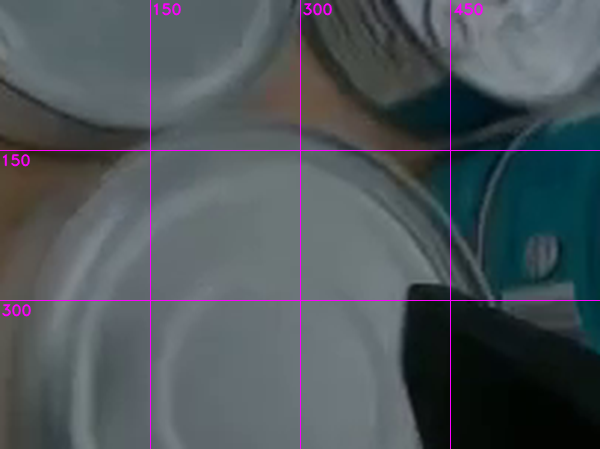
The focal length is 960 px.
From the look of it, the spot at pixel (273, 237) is 15 centimeters from the camera.
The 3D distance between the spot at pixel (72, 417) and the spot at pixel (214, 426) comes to 2 centimeters.
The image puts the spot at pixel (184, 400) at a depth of 14 centimeters.
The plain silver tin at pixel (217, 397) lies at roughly 14 centimeters from the camera.
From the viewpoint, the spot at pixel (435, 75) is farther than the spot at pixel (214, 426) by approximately 9 centimeters.
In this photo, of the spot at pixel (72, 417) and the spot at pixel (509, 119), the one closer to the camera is the spot at pixel (72, 417).
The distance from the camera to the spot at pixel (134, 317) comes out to 14 centimeters.
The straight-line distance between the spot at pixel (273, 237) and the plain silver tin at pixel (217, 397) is 3 centimeters.
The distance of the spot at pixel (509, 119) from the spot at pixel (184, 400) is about 13 centimeters.
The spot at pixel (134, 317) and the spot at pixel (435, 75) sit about 11 centimeters from each other.
